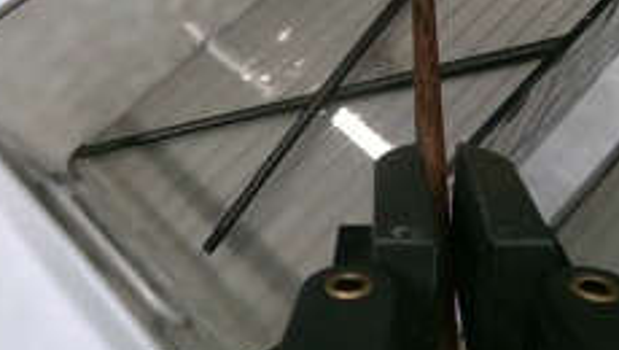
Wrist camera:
Need the camera-distance difference: the point at <251, 138> minus the point at <507, 111>. In cm, please. -> 9.8 cm
For this image, determine the depth of the point at <450, 39>. In cm, please. -> 25.8 cm
please estimate depth for the point at <79, 332>
In cm, please. -> 23.6 cm
